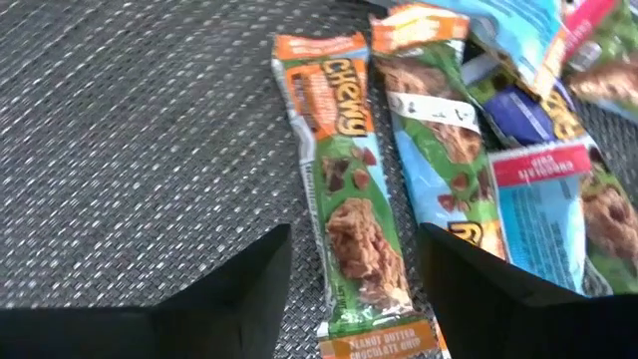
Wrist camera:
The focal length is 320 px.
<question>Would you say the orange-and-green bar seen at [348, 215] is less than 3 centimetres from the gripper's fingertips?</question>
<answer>Yes.</answer>
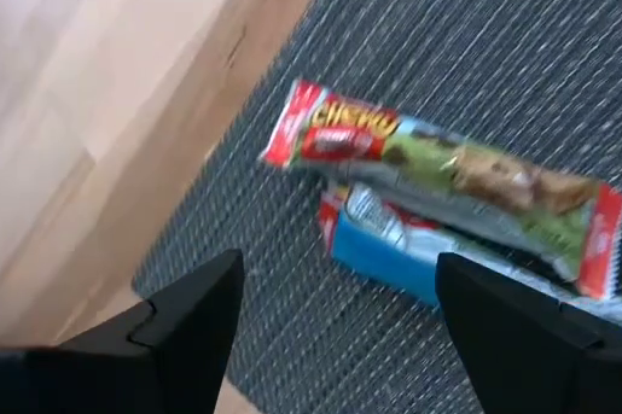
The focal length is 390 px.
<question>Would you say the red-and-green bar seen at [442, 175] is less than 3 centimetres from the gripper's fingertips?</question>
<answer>No.</answer>
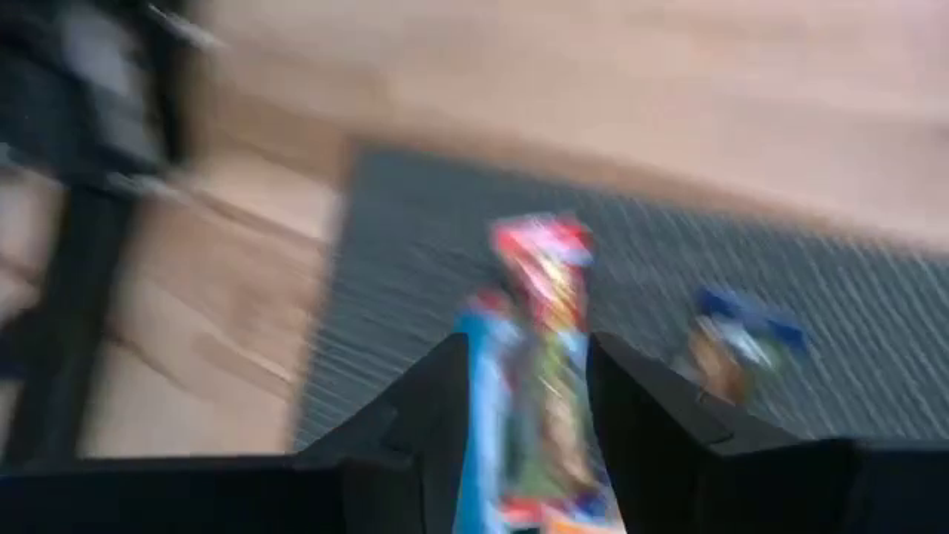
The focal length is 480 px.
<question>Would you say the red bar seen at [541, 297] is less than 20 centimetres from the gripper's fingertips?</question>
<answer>Yes.</answer>
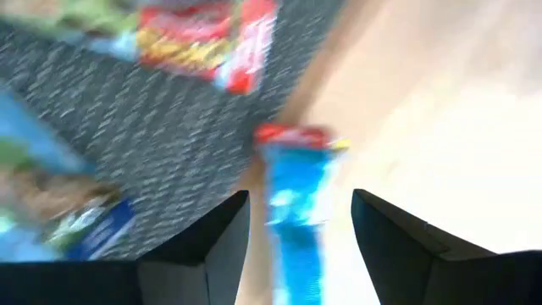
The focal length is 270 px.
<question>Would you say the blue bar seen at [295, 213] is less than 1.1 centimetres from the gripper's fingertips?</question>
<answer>No.</answer>
